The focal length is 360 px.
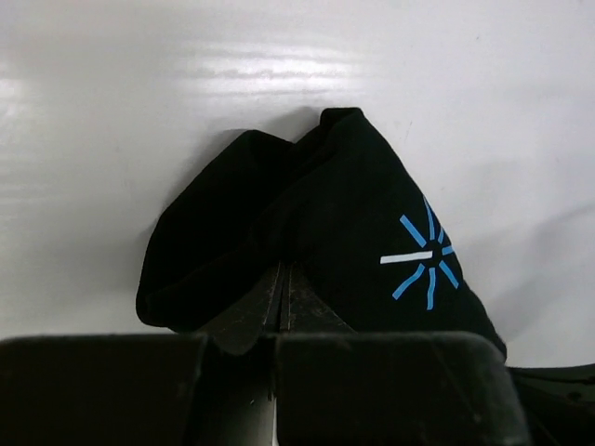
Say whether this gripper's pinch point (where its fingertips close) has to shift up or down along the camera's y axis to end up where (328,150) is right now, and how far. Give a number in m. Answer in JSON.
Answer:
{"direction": "up", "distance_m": 0.050}

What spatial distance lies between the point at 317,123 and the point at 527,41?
0.495ft

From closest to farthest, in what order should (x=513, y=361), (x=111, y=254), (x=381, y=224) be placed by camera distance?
(x=111, y=254) → (x=381, y=224) → (x=513, y=361)

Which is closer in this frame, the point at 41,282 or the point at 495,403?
the point at 495,403

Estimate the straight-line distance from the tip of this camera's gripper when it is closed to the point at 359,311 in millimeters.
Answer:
45

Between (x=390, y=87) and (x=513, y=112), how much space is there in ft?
0.35

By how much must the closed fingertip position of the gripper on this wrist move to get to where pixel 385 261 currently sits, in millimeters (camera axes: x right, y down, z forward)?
(46, 0, 23)

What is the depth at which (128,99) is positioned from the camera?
0.413ft

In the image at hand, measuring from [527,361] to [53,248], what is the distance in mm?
428

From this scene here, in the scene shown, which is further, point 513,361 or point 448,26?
point 513,361

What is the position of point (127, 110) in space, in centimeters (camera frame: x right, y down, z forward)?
(-6.0, -4.1, 12.7)

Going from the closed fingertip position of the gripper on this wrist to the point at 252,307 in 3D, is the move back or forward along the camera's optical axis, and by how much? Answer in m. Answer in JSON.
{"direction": "back", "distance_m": 0.054}

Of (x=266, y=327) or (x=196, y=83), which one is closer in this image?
(x=266, y=327)

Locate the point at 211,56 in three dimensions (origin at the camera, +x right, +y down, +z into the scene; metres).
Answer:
(-0.033, -0.064, 0.134)

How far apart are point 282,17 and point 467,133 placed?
133mm

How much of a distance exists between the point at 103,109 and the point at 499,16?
0.20m

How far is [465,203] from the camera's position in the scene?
23.8cm

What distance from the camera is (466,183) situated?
0.23m

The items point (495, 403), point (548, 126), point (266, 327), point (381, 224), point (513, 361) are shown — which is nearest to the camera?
point (495, 403)

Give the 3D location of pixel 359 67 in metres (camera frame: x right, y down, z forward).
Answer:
(0.027, -0.073, 0.165)

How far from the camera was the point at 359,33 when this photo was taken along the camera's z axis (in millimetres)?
159

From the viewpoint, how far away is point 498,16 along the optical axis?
0.20m

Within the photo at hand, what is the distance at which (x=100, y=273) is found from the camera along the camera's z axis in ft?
0.46

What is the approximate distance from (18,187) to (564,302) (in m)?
0.45

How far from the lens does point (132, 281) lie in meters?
0.15

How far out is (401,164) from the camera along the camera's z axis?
0.590 feet

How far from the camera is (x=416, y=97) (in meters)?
0.19
